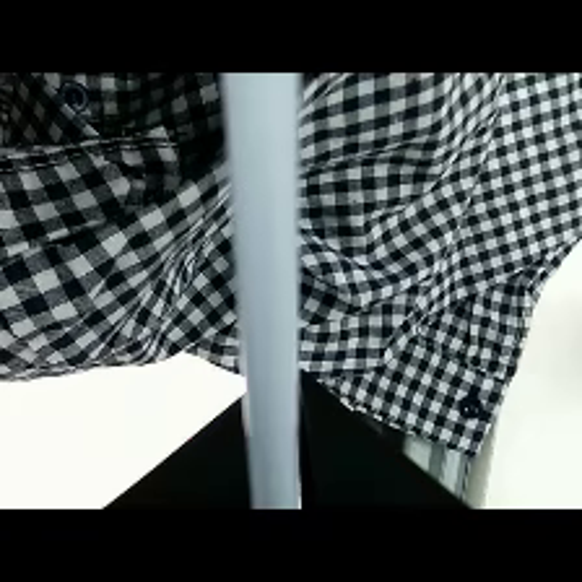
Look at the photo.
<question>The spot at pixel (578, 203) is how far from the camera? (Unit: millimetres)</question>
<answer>Roughly 297mm</answer>
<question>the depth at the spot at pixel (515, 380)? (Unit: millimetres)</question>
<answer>Roughly 330mm</answer>
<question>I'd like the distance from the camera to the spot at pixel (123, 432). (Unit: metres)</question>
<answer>Roughly 0.257m</answer>
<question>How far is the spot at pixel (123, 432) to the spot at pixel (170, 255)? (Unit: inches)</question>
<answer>Roughly 3.7in</answer>
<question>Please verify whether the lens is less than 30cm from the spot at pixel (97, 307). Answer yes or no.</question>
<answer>Yes</answer>
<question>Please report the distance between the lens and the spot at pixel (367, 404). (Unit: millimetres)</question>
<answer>Roughly 286mm</answer>
